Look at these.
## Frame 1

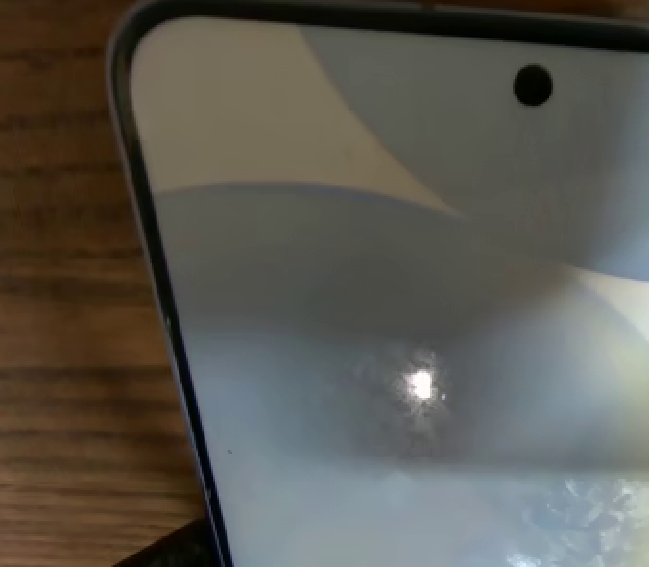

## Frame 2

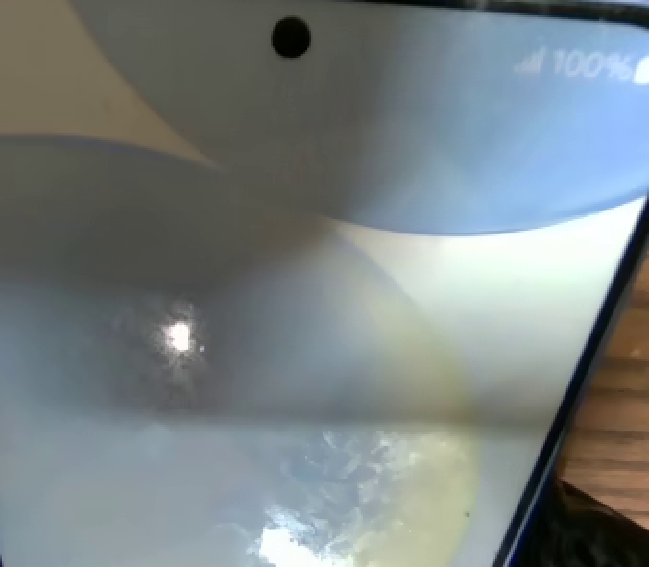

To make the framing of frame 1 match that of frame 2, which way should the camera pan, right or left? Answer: right
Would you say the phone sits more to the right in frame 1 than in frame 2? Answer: yes
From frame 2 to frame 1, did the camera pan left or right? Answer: left
